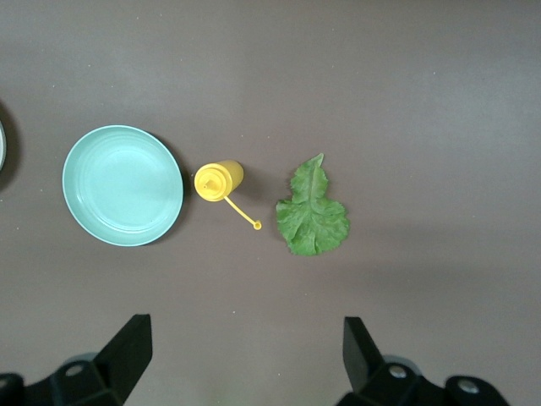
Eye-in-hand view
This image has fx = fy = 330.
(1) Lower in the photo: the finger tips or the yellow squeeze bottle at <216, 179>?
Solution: the finger tips
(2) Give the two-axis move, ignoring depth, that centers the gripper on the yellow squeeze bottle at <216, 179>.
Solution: left: 5.4 centimeters, up: 6.2 centimeters
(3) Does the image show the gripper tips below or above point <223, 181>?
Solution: below
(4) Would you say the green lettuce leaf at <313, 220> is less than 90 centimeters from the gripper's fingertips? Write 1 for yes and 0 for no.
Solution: 1
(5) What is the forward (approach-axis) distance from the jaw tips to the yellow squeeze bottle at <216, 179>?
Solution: roughly 24.0 centimeters
